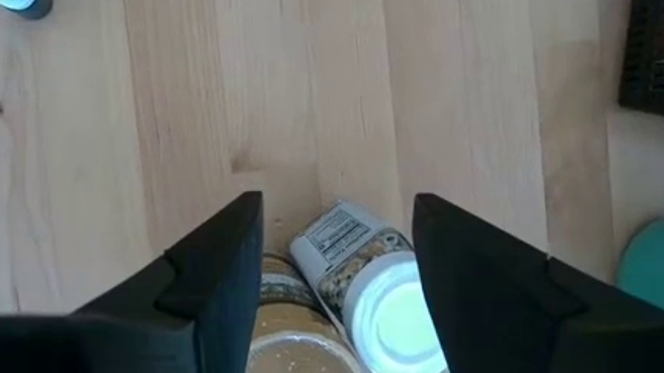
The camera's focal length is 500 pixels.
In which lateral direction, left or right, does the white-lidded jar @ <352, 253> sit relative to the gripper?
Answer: right
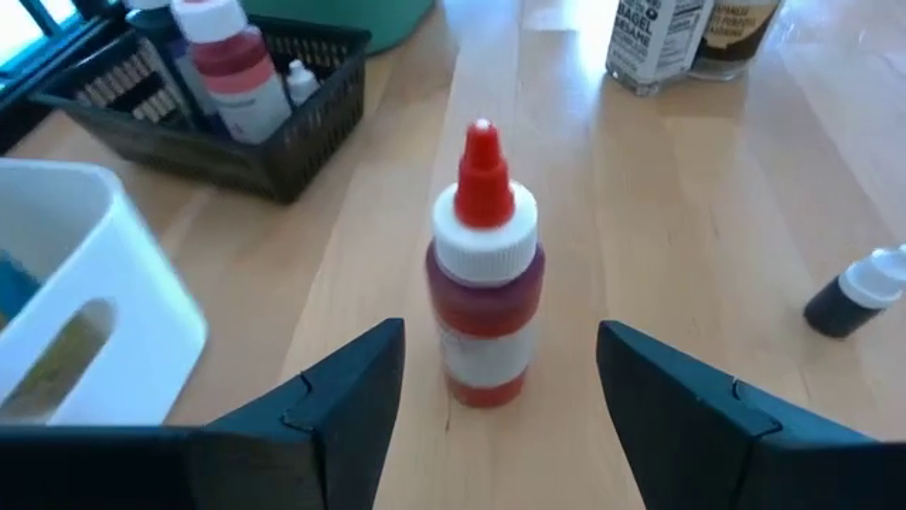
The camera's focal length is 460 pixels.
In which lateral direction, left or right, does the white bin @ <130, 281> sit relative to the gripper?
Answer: left
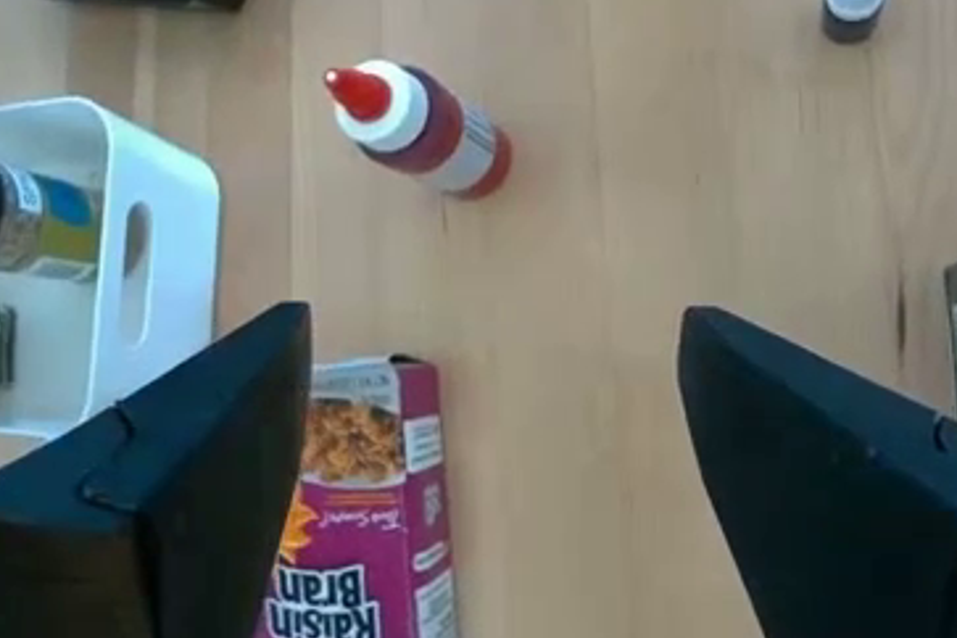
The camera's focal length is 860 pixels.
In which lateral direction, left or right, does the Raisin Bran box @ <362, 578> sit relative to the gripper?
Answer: left
